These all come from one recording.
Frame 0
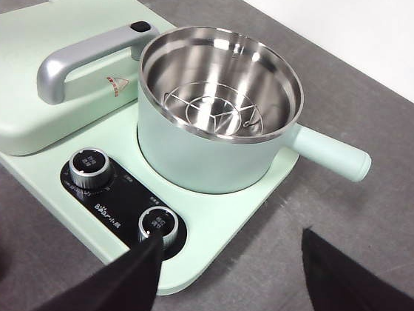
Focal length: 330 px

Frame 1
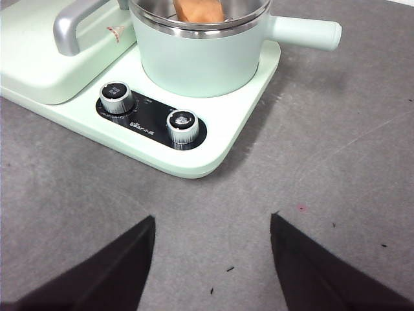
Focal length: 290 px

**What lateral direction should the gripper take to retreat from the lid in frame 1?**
right

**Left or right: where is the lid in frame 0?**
left

